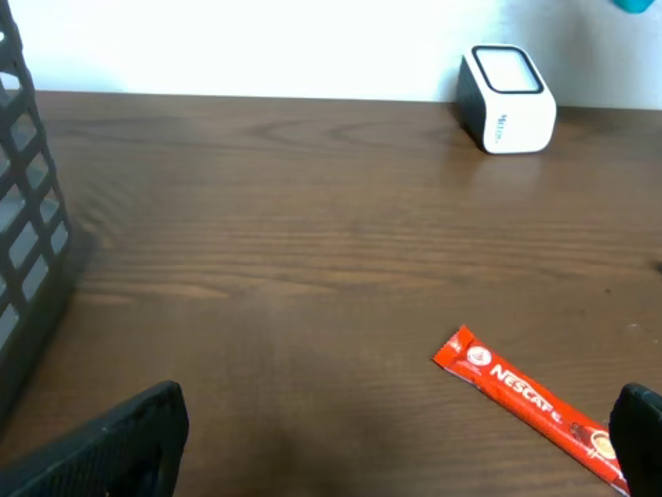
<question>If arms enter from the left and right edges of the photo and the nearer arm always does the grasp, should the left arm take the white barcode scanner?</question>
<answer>no</answer>
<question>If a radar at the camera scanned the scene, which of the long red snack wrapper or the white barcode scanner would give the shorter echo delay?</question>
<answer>the long red snack wrapper</answer>
